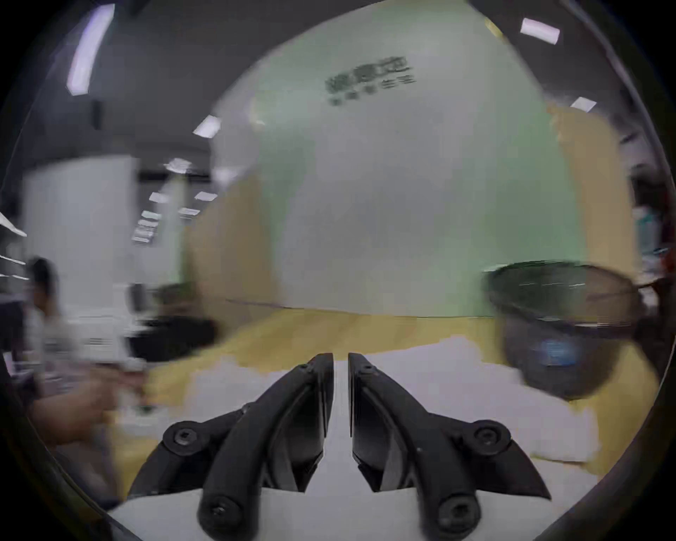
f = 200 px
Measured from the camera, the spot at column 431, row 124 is 431 mm away.
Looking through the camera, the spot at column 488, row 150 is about 365 mm away.
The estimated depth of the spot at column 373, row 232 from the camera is 609 mm.
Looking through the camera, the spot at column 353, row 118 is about 548 mm away.
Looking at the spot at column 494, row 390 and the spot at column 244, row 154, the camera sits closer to the spot at column 494, row 390.
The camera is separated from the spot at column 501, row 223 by 393 mm.
